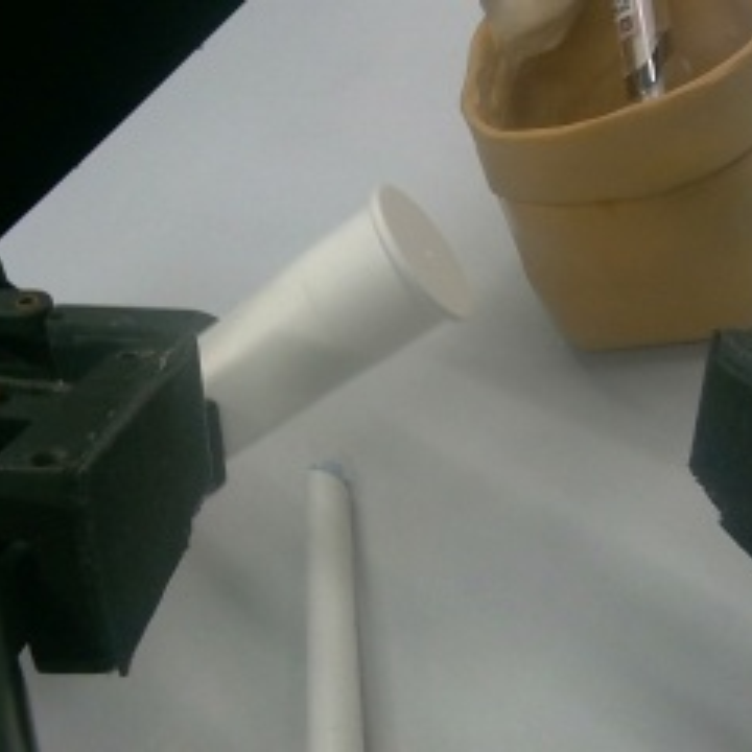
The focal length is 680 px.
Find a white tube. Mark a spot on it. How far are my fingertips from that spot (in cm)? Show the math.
Where the fingertips would meet: pixel (456, 415), depth ≈ 11.2 cm
White tube: pixel (374, 283), depth ≈ 10.8 cm
Ahead = object depth - fingertip depth = 10.8 - 11.2 = -0.4 cm
Right of the fingertips ≈ -1.3 cm
Down from the fingertips ≈ -2.1 cm
Total distance = √(ahead² + right² + down²) = √((-0.4)² + (-1.3)² + (-2.1)²) = 2.5 cm
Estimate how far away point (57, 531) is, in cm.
6.6
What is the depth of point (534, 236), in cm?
15.4
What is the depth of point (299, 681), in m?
0.17
